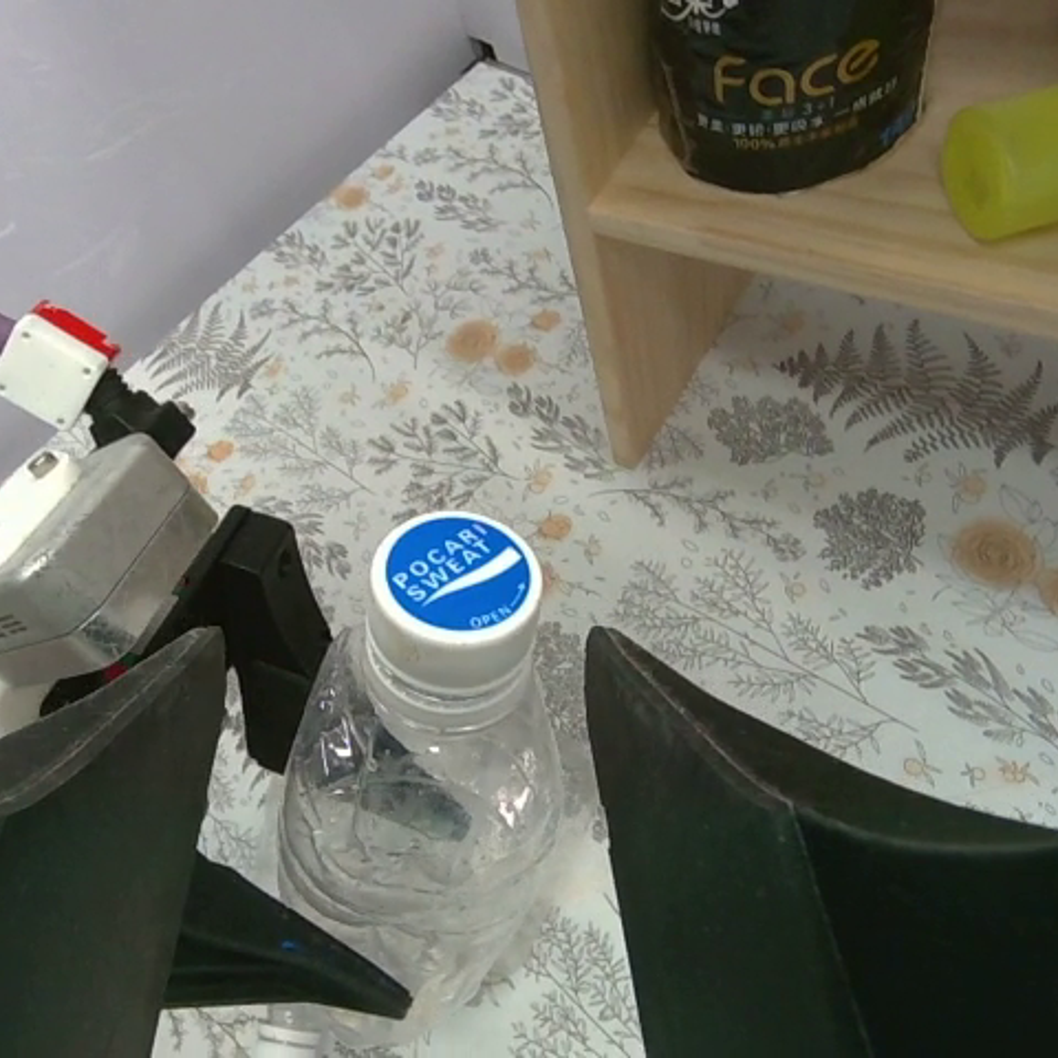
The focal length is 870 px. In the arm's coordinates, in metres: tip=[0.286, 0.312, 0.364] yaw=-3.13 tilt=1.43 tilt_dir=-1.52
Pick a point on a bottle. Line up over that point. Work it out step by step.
Bottle: at (422, 794)
Spot straight below the gripper: (402, 649)
Gap right in the image ≈ -0.008 m, ignoring height (the point only appears right of the landing spot because of the viewpoint)
Gap up in the image ≈ -0.014 m
Image right, in the arm's axes = (cos(yaw), sin(yaw)) = (cos(-3.13), sin(-3.13)) = (-1.000, -0.012)
Image up, in the arm's axes = (-sin(yaw), cos(yaw)) = (0.012, -1.000)
Move = gap right × image right + gap up × image up = -0.008 × (-1.000, -0.012) + (-0.014) × (0.012, -1.000) = (0.008, 0.014) m
Goal = tip + move = (0.286, 0.312) + (0.008, 0.014) = (0.294, 0.326) m
Length of the move = √(0.008² + 0.014²) = 0.016 m
Lined up before the move (within 0.02 m)? 0.016 < 0.02, so yes
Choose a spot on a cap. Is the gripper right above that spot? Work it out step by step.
Cap: at (457, 578)
Spot straight below the gripper: (402, 649)
Gap right in the image ≈ 0.011 m
Gap up in the image ≈ 0.009 m
Image right, in the arm's axes = (cos(yaw), sin(yaw)) = (cos(-3.13), sin(-3.13)) = (-1.000, -0.012)
Image up, in the arm's axes = (-sin(yaw), cos(yaw)) = (0.012, -1.000)
Move = gap right × image right + gap up × image up = 0.011 × (-1.000, -0.012) + 0.009 × (0.012, -1.000) = (-0.011, -0.009) m
Goal = tip + move = (0.286, 0.312) + (-0.011, -0.009) = (0.275, 0.303) m
Length of the move = √((-0.011)² + (-0.009)²) = 0.014 m
Lined up (within 0.02 m)? 0.014 < 0.02, so yes
